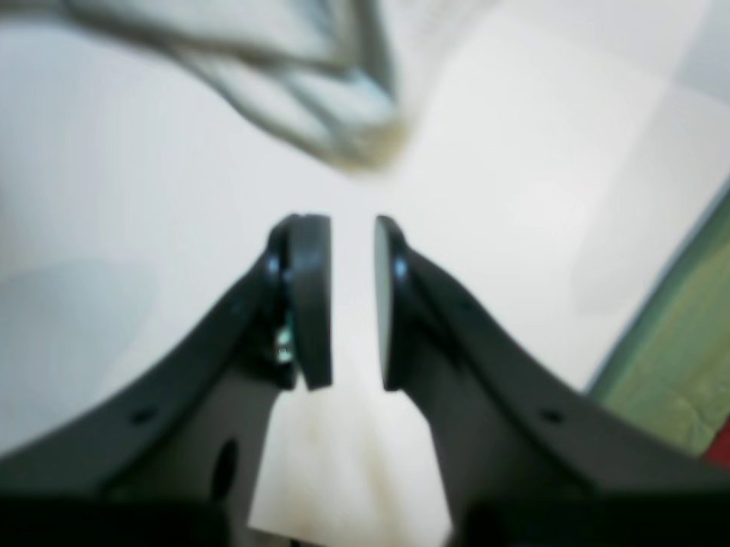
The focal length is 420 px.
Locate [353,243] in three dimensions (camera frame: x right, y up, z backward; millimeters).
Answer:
(-6, 16, -224)

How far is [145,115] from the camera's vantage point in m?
0.17

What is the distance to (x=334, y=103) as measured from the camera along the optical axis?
19.9 cm

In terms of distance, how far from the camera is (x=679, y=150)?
0.969ft

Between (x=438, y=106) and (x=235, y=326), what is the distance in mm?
185

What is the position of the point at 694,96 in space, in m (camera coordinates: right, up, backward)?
(0.223, 0.120, -0.288)

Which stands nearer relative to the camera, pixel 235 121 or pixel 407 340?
pixel 407 340

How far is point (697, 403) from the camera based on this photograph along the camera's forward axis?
1.202ft

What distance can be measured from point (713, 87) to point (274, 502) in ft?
1.30

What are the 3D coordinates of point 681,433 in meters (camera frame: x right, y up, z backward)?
(0.275, -0.139, -0.369)

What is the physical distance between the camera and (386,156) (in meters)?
0.22

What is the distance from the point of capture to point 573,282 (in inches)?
11.37

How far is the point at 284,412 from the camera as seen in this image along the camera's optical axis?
0.23 metres

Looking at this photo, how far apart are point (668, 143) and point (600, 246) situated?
0.08m

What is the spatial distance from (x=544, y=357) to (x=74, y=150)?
298 mm

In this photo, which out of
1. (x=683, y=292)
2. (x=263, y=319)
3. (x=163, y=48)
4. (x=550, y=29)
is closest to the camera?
(x=263, y=319)

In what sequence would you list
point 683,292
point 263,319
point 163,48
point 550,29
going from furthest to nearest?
point 683,292, point 550,29, point 163,48, point 263,319

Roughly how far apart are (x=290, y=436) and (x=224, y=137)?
0.538ft

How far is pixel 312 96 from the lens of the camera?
0.19 metres

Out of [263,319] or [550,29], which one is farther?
[550,29]

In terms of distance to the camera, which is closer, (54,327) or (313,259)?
(313,259)

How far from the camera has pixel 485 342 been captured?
7.3 cm

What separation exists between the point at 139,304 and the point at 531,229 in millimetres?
227
